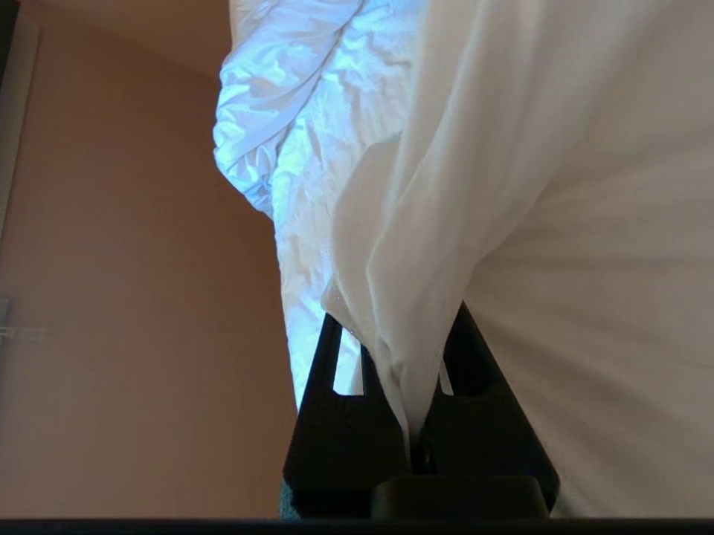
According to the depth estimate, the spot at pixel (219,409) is 5.5 feet from the camera.
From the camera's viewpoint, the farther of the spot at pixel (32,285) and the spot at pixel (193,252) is the spot at pixel (193,252).
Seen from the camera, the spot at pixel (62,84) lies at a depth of 6.2 feet.
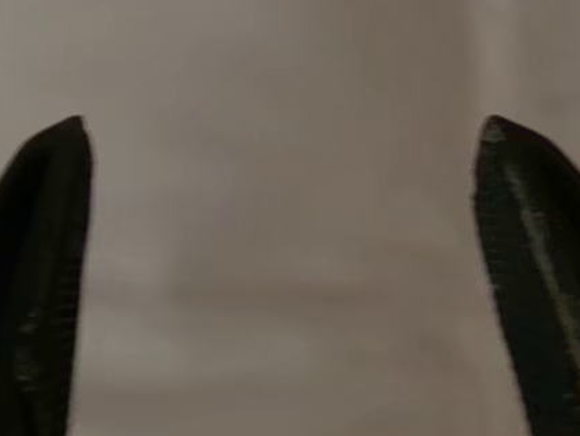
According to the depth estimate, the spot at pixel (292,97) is 1.5 feet from the camera.
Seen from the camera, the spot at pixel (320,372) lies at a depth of 1.4 feet.
